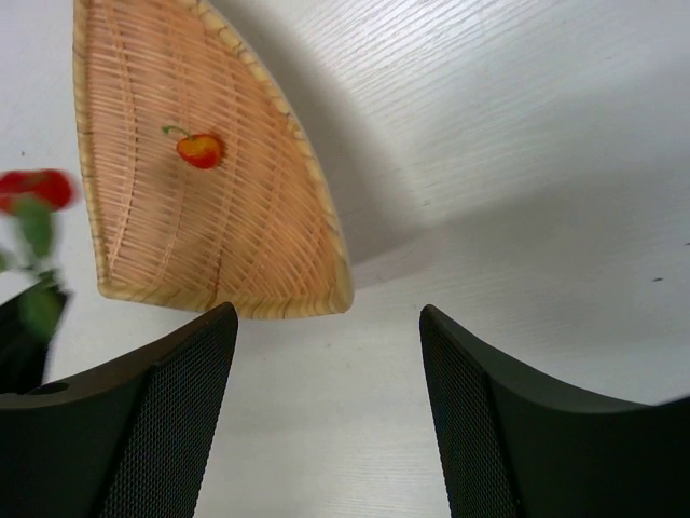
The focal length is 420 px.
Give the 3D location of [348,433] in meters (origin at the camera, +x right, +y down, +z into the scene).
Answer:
(0.003, 0.137, 0.343)

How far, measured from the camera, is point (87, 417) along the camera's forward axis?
6.4 centimetres

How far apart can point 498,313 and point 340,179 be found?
0.397 feet

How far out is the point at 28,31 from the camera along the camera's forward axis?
29.0cm

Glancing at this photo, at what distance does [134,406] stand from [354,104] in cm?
19.0

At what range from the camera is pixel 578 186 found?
7.88 inches

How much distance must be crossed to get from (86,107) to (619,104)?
0.988 feet

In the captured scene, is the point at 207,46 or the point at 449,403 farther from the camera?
the point at 207,46

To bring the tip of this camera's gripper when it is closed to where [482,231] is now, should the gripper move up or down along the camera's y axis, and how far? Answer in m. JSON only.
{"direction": "up", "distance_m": 0.035}

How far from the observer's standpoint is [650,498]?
4.3cm

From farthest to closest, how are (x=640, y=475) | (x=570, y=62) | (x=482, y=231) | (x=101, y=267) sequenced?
1. (x=101, y=267)
2. (x=482, y=231)
3. (x=570, y=62)
4. (x=640, y=475)

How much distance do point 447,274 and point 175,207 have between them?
19.2 centimetres

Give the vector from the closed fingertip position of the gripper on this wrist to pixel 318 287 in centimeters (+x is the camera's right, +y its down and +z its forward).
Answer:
(-0.8, -0.5, 7.6)

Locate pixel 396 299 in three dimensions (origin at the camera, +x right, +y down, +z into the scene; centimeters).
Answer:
(3.2, 2.2, 26.9)

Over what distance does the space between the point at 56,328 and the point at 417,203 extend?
0.675 feet

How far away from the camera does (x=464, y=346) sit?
103mm

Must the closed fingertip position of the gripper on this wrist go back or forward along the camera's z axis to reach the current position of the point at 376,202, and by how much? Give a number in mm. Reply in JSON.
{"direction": "forward", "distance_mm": 95}

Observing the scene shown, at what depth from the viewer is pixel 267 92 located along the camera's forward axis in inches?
7.90

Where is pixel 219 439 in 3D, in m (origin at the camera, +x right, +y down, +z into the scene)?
(-0.128, 0.176, 0.425)

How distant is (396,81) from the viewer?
212 mm

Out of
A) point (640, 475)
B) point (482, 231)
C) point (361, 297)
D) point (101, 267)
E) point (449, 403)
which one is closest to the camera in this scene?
point (640, 475)

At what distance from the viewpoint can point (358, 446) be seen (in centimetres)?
34.6

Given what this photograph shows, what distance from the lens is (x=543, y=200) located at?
209mm

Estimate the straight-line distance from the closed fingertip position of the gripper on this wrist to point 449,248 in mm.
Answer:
114

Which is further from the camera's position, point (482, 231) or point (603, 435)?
point (482, 231)

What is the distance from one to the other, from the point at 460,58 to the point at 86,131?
241 mm

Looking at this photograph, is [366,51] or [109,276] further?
[109,276]
